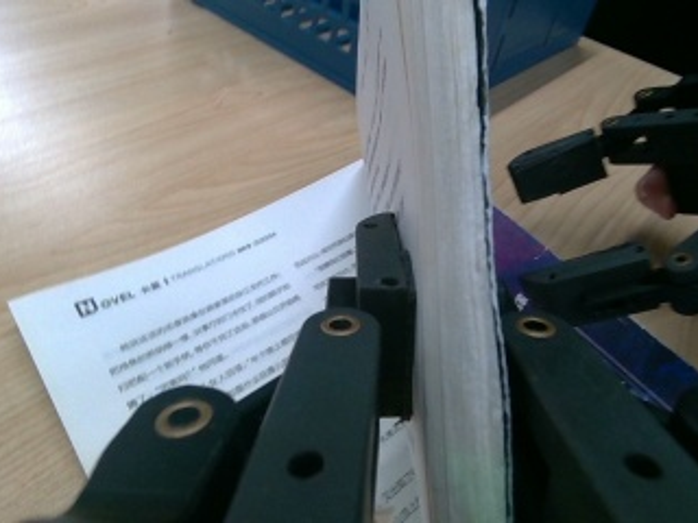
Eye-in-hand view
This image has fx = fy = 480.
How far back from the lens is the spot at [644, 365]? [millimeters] 176 millimeters
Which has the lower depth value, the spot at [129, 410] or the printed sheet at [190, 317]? the spot at [129, 410]
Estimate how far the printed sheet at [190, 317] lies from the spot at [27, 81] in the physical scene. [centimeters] 19.6 centimeters
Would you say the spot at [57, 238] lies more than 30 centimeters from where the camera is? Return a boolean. false
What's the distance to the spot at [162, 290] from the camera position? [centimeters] 18.5 centimeters
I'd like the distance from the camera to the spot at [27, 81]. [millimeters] 274 millimeters
